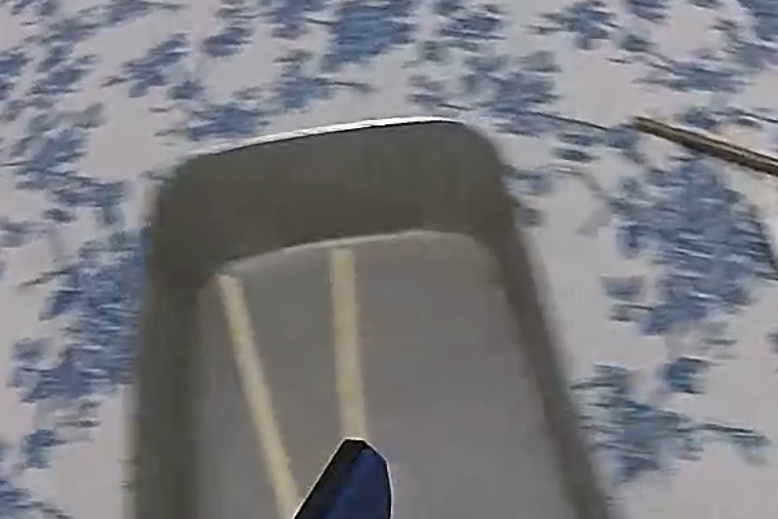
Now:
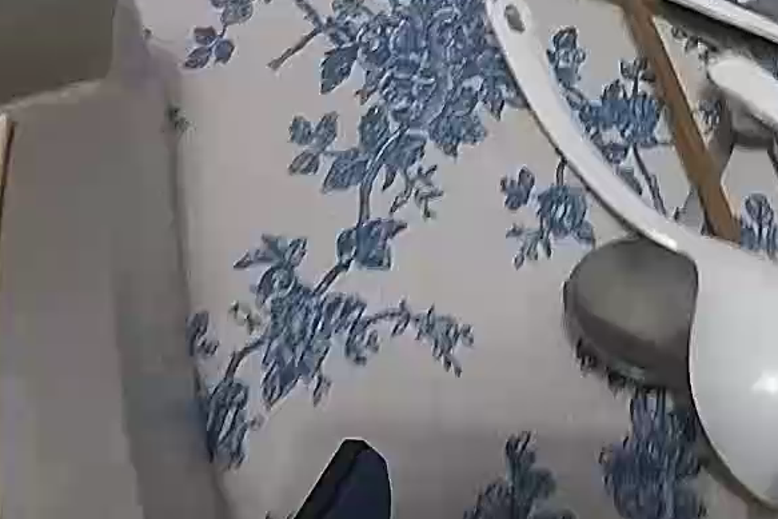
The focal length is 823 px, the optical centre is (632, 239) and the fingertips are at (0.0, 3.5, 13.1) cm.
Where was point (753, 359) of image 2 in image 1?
out of view
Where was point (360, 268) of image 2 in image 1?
[678, 393]
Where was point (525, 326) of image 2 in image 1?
out of view
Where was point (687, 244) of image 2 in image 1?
out of view
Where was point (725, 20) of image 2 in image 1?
out of view
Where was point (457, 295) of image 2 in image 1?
[752, 413]
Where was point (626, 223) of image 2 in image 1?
out of view
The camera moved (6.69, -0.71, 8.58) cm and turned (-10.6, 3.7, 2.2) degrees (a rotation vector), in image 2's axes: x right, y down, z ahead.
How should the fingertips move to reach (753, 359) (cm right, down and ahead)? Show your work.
In image 1: out of view, so can't triangulate
Depth by eye ≈ 16.8 cm
Right of the camera = (x − centre x) × depth ÷ focal length = (753 − 632) × 16.8 ÷ 823 = 2.5 cm
Down from the camera = (y − centre y) × depth ÷ focal length = (359 − 239) × 16.8 ÷ 823 = 2.4 cm
From the fingertips = (right, down, depth) − fingertips = (2.5, 2.4, 16.8) − (0.0, 3.5, 13.1) = (2.5, -1.1, 3.7) cm
Between the fingers? no
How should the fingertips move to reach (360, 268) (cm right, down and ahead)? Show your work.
In image 1: (678, 393)
Lens distortion: small
Corrected for the turn = (678, 393) rotated by (10.6, -3.7, -2.2) degrees = (627, 238)
Shift in x = 627 − 360 = 267 px
Pixels from centre = 627 − 632 = -5 px
Depth = (focal length × move right − pixels from centre × move ahead) ÷ shift = (823 × 6.69 − (-5) × 8.58) ÷ 267 = (5505.87 − (-42.9)) ÷ 267 = 5548.77 ÷ 267 = 20.8 cm
Right of the camera ≈ -7.1 cm
Down from the camera ≈ 0.8 cm
From the fingertips = (right, down, depth) − fingertips = (-7.1, 0.8, 20.8) − (0.0, 3.5, 13.1) = (-7.1, -2.7, 7.7) cm
Between the fingers? no
